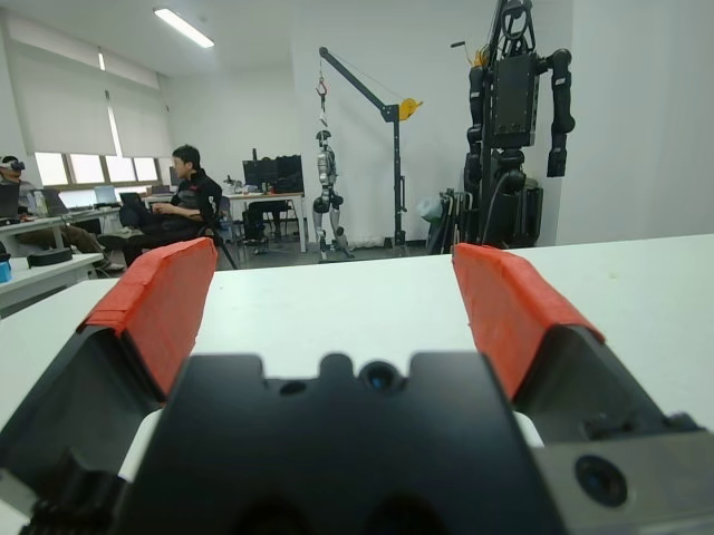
Q1. When you look at this photo, can you tell me which of the two, the seated person at pixel (x=184, y=207) or pixel (x=354, y=32), is positioned farther away from the camera that took it?
A1. Pixel (x=354, y=32).

Q2. Need depth of pixel (x=67, y=115) from the camera. Round it.
A2. 377 cm.

Q3. Is the camera more than 160 cm away from pixel (x=368, y=247)?
A3. Yes.

Q4. Can you tell if pixel (x=452, y=33) is closer to the camera than pixel (x=279, y=177)?
A4. Yes.

Q5. Estimate how far from the lens pixel (x=416, y=133) is. Round it.
A5. 313 cm.

Q6. From this vantage point, how far off is pixel (x=85, y=387)? Round it.
A6. 7 cm.

